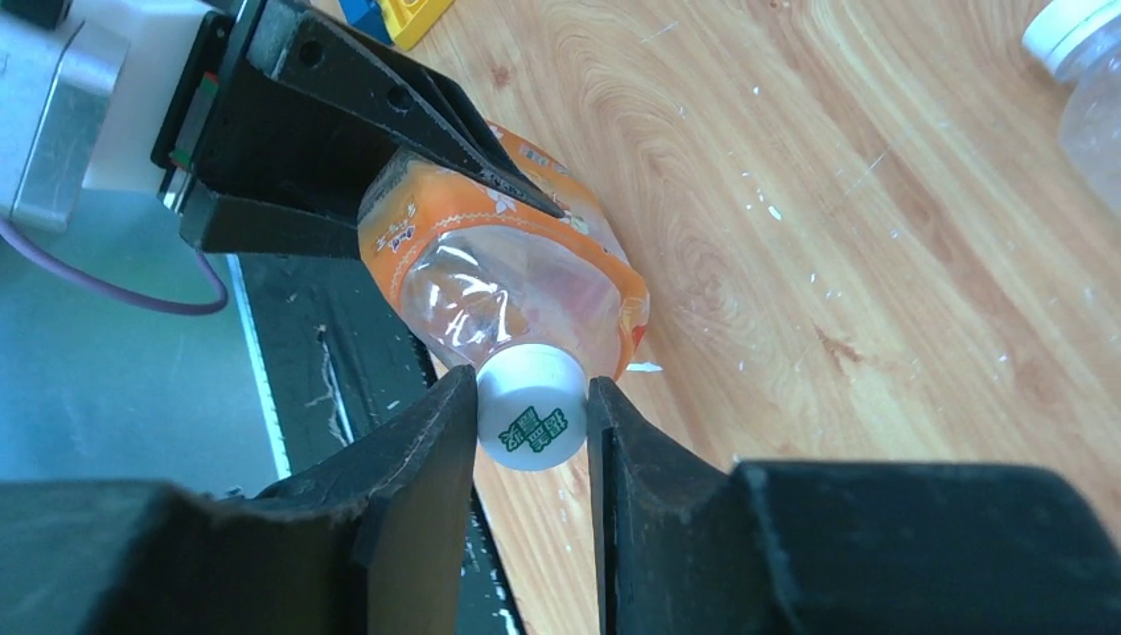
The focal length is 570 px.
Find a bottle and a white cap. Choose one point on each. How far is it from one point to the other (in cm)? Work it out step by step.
Bottle: at (1072, 36), depth ≈ 21.7 cm
White cap: at (530, 377), depth ≈ 13.9 cm
Difference in the image plane ≈ 23.9 cm
Depth difference = 21.7 - 13.9 = 7.8 cm
Total distance = √(difference in the image plane² + depth difference²) = √(23.9² + 7.8²) = 25.1 cm
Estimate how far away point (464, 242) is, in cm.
16.7
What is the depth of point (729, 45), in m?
0.31
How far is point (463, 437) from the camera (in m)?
0.13
